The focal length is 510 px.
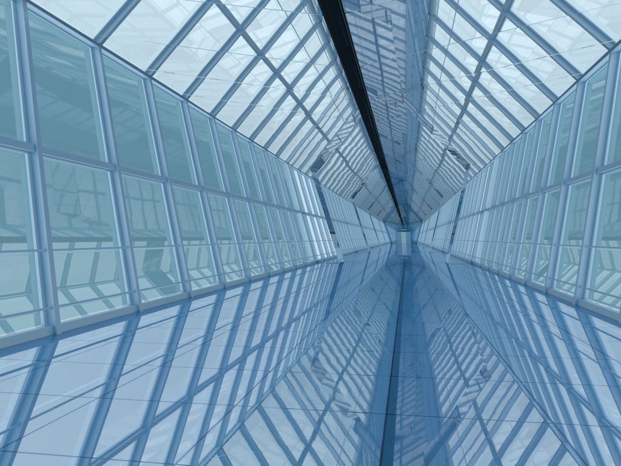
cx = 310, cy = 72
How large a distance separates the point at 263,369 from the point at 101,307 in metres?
34.7

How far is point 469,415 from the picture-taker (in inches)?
129

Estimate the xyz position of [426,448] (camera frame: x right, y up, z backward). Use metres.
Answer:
(0.62, -2.01, -2.75)

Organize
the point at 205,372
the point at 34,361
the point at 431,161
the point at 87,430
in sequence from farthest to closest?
the point at 431,161, the point at 34,361, the point at 205,372, the point at 87,430

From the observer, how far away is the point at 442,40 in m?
7.44

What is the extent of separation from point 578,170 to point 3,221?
134ft

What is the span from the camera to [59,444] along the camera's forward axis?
2815 millimetres

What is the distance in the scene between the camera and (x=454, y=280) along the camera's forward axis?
44.5 ft

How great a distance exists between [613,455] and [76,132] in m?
43.4

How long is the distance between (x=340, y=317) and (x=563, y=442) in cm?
482

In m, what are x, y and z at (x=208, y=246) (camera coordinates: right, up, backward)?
(-5.76, -9.75, -28.94)

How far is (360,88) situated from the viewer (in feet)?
30.8

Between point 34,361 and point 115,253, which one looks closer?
point 34,361

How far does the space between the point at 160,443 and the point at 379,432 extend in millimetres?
1237

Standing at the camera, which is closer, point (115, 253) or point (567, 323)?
point (567, 323)

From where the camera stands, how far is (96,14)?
767cm

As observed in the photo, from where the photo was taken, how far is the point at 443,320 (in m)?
7.06

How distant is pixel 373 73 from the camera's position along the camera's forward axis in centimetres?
827

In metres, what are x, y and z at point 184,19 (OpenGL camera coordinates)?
(-1.75, 0.74, -7.10)

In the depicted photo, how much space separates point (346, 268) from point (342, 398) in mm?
16179

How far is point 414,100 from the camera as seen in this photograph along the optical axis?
10.4 metres

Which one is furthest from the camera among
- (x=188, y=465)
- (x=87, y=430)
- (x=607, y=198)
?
(x=607, y=198)
